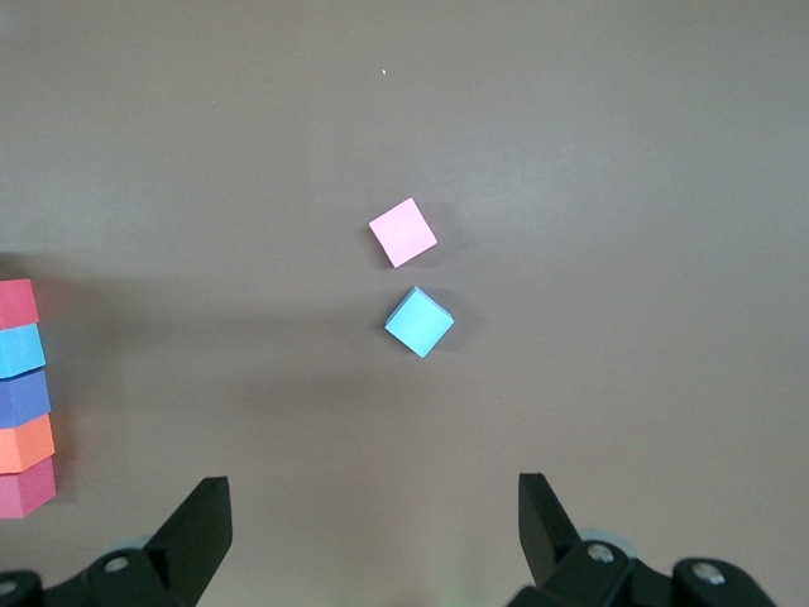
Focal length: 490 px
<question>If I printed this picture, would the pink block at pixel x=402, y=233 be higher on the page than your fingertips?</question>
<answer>Yes.</answer>
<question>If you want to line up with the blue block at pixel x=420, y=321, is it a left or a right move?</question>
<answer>Right.</answer>
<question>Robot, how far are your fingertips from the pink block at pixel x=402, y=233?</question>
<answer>43.9 cm.</answer>
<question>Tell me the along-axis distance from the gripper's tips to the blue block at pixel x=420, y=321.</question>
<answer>43.0 cm.</answer>
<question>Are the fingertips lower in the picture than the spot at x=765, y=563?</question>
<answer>No.</answer>
